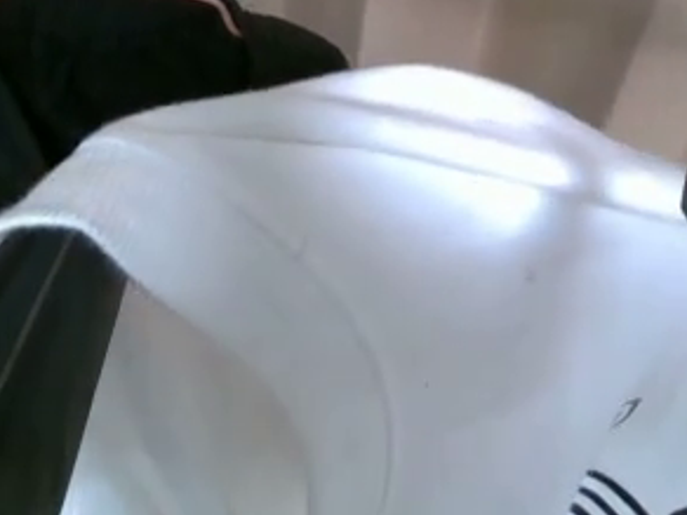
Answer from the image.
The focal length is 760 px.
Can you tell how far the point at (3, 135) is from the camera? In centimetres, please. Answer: 37.0cm
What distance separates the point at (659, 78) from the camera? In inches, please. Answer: 22.6in
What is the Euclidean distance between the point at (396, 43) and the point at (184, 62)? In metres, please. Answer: 0.207m
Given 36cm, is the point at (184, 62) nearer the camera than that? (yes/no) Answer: no
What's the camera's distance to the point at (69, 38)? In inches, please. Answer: 16.1in
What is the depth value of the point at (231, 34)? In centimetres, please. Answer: 45.5cm
